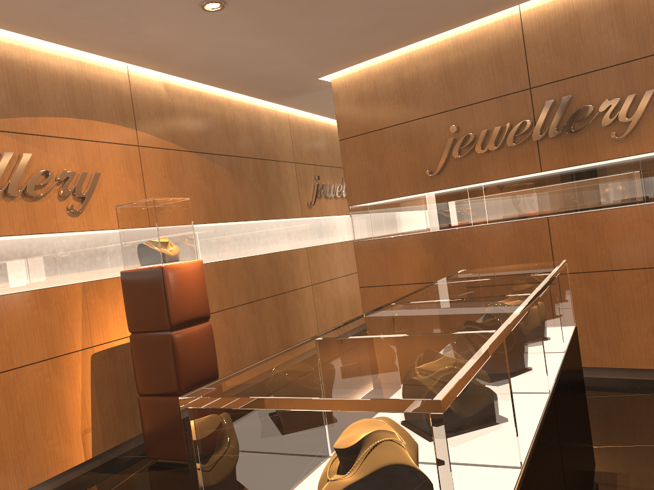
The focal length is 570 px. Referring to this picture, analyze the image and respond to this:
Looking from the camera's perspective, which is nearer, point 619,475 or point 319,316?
point 619,475

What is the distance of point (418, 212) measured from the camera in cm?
582

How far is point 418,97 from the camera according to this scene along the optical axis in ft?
18.7

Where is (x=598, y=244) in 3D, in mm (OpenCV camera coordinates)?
(2298, -3, 4789)

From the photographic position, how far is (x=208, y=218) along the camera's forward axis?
5897mm

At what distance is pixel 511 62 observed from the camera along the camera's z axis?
5.09 metres

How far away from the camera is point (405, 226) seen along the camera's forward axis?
5.93 m

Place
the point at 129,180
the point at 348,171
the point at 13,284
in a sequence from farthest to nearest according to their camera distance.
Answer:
the point at 348,171 → the point at 129,180 → the point at 13,284

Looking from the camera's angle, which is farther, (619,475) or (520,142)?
(520,142)

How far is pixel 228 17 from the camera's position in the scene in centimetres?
434

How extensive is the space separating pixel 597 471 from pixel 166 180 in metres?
4.23

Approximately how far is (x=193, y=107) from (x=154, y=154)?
86 cm

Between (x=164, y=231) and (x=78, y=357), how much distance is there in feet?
3.91

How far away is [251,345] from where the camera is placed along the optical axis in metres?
6.30

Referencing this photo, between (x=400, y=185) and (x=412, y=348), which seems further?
(x=400, y=185)

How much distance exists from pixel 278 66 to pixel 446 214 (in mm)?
2250

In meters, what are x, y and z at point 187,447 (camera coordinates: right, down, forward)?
(-0.31, 0.45, 1.25)

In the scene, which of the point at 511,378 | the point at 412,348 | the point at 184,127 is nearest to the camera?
the point at 412,348

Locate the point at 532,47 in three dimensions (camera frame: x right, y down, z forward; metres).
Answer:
(1.80, -1.74, 4.97)

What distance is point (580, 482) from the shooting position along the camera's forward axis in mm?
2485

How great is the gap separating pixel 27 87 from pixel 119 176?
3.27ft

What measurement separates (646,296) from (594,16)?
2.33 meters

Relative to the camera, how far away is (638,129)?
453 centimetres
